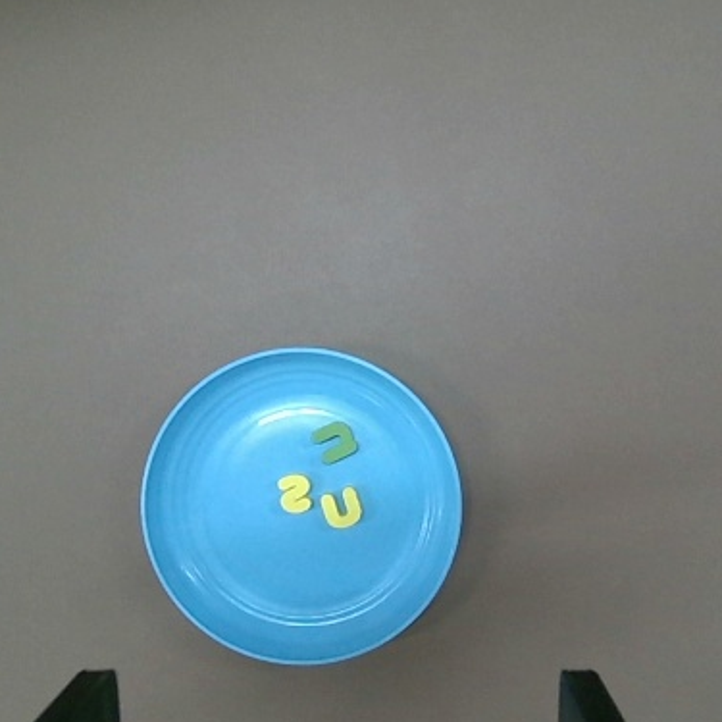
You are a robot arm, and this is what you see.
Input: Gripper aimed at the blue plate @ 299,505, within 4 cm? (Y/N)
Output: N.
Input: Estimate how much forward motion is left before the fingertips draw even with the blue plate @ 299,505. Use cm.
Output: Approx. 30.9 cm.
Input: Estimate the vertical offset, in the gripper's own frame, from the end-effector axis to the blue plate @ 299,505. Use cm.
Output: Down: 3.0 cm.
